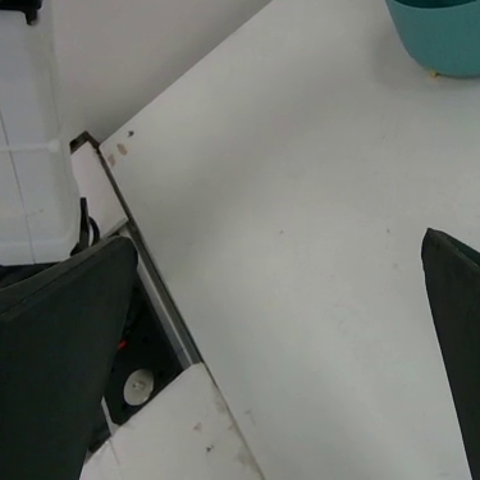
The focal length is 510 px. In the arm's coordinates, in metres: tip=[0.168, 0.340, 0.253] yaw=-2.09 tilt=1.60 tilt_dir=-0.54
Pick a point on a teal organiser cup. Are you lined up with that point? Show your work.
Teal organiser cup: at (476, 4)
Where the gripper would land, going straight down: (449, 440)
Gap right in the image ≈ 0.101 m
Gap up in the image ≈ 0.269 m
Image right, in the arm's axes = (cos(yaw), sin(yaw)) = (cos(-2.09), sin(-2.09)) = (-0.496, -0.868)
Image up, in the arm's axes = (-sin(yaw), cos(yaw)) = (0.868, -0.496)
Move = gap right × image right + gap up × image up = 0.101 × (-0.496, -0.868) + 0.269 × (0.868, -0.496) = (0.183, -0.221) m
New position = tip + move = (0.168, 0.340) + (0.183, -0.221) = (0.351, 0.119) m
Distance to move = √(0.183² + (-0.221)²) = 0.287 m
Lined up (within 0.02 m)? 0.287 ≥ 0.02, so no
